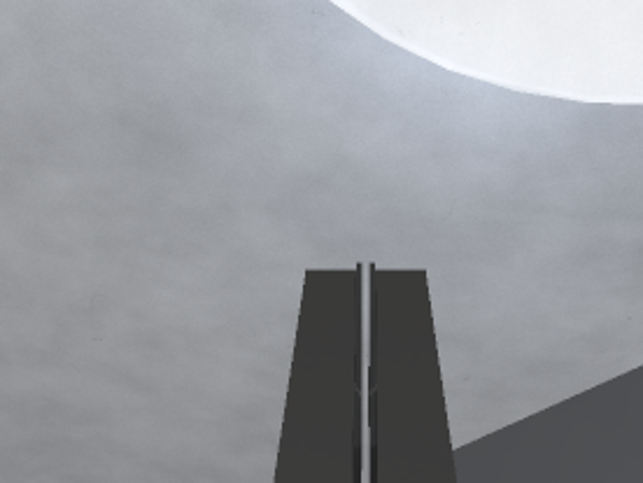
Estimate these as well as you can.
### Estimate how far from the lens the point at (478, 302) is.
Approximately 0.372 m.

### In this image, is the point at (152, 355) over 0.92 m away from the camera?
No.

### Check whether the point at (543, 131) lies at a greater depth than the point at (145, 290).
No.

### depth from camera for the point at (502, 166)
Approximately 0.315 m.

### depth check: the point at (182, 325) vs the point at (52, 134), which is farther
The point at (182, 325).

